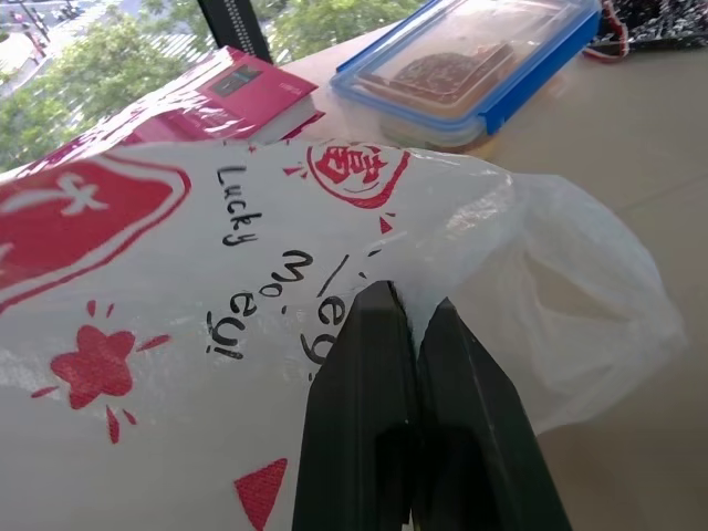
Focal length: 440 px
For this image, determine the depth of the surface at column 170, row 125.
[A] 22.1cm
[B] 31.6cm
[C] 15.5cm
Answer: [B]
depth check: the surface at column 388, row 196 vs the surface at column 361, row 69, which is farther
[A] the surface at column 388, row 196
[B] the surface at column 361, row 69
Answer: [B]
I want to know how far the surface at column 104, row 386 is from the camera.
[A] 5.1cm
[B] 11.0cm
[C] 16.1cm
[D] 7.5cm
Answer: [B]
Range to the surface at column 75, row 214?
[A] 14.2cm
[B] 23.3cm
[C] 38.1cm
Answer: [A]
